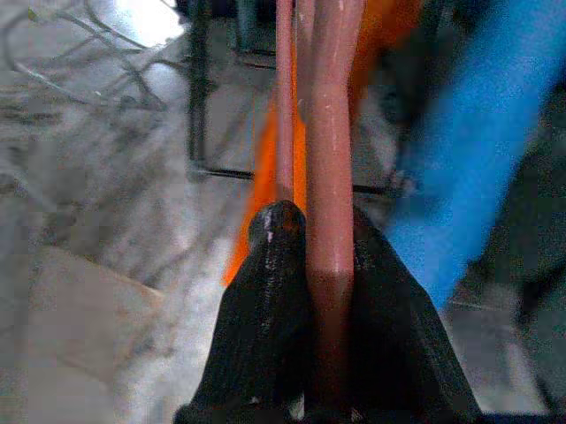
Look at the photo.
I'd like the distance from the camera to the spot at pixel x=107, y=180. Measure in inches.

approx. 39.3 inches

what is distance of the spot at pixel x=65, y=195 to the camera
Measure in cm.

approx. 95.1 centimeters

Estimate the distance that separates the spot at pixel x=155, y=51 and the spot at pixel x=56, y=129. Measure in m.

approx. 0.390 meters

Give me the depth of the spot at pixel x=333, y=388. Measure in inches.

approx. 2.4 inches

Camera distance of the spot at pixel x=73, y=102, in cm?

approx. 120.4 centimeters

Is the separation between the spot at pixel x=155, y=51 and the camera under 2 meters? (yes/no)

yes

